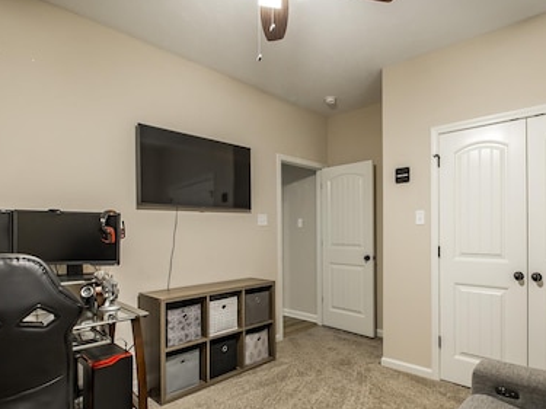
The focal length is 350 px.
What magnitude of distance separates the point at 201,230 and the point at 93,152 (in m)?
1.05

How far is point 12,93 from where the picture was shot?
242 centimetres

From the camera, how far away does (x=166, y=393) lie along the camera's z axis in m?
2.49

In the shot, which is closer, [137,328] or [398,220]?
[137,328]

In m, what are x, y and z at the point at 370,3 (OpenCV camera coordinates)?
(0.66, -1.31, 2.33)

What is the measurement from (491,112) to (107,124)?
287 centimetres

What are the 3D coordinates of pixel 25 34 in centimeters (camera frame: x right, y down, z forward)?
(-154, -106, 250)

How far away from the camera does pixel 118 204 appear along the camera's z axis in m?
2.79

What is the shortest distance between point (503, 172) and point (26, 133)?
3.26 m

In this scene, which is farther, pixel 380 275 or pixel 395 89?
pixel 380 275

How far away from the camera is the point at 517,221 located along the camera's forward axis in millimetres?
2301

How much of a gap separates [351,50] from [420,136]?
910mm

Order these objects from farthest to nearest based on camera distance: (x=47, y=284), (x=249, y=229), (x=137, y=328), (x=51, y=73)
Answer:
(x=249, y=229) > (x=51, y=73) > (x=137, y=328) > (x=47, y=284)

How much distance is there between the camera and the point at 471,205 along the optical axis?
8.34 feet

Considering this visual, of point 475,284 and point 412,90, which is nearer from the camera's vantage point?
point 475,284

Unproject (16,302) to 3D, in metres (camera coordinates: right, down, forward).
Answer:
(-0.99, 0.40, 1.47)

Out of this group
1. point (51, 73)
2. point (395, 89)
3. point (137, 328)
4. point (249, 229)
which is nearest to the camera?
point (137, 328)

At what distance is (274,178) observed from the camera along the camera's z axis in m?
3.87

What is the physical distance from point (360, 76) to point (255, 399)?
2978 millimetres

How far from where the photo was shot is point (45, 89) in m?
2.55

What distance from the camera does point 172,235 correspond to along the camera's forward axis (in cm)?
305

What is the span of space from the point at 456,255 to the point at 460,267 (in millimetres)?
97

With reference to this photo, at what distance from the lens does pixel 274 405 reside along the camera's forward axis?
2.33 m
